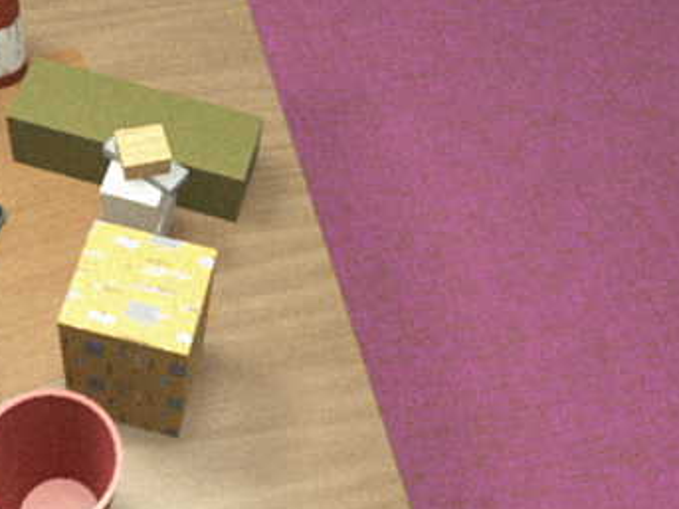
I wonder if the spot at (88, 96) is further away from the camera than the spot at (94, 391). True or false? True
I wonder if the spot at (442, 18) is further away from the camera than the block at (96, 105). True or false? True
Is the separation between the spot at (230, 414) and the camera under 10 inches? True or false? False
